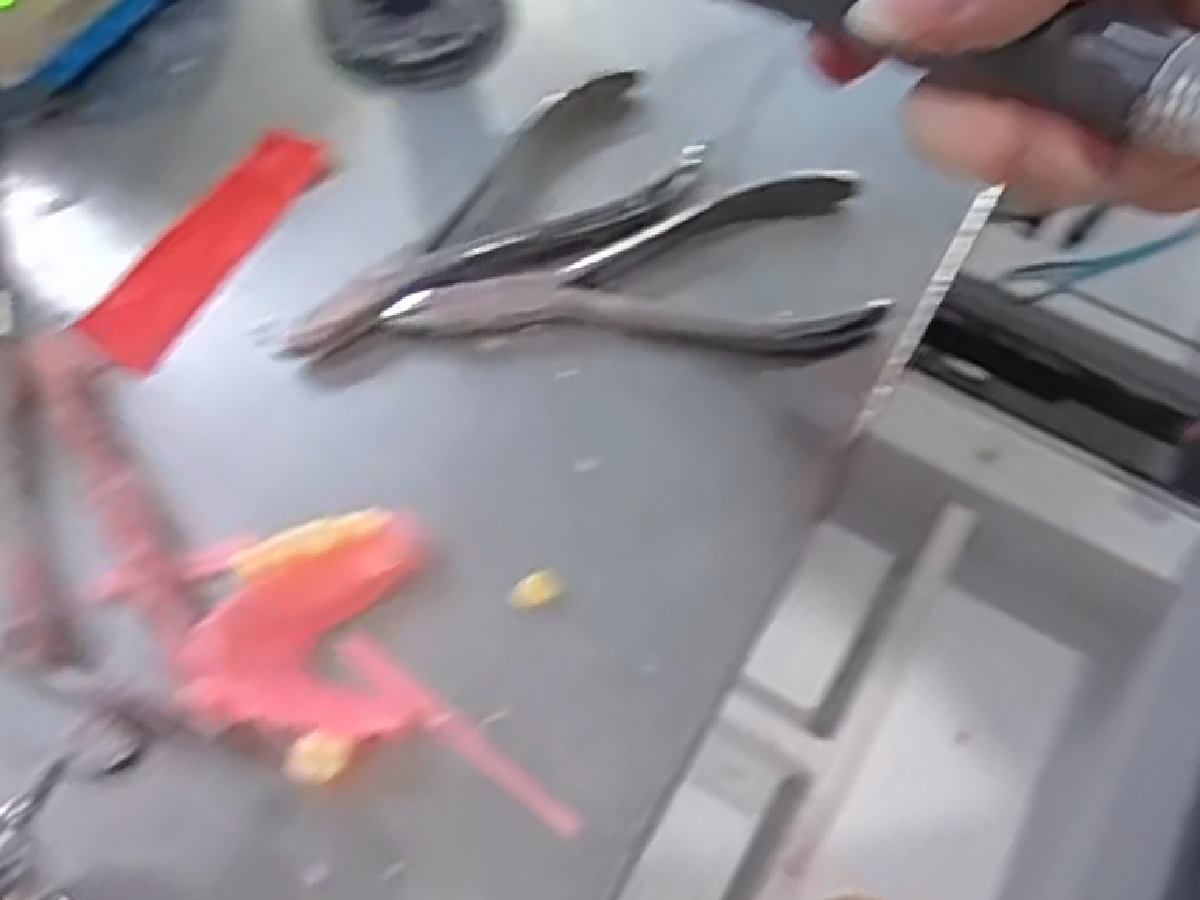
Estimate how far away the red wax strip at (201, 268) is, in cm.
33.2
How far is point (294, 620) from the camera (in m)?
0.260
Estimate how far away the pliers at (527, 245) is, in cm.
33.1
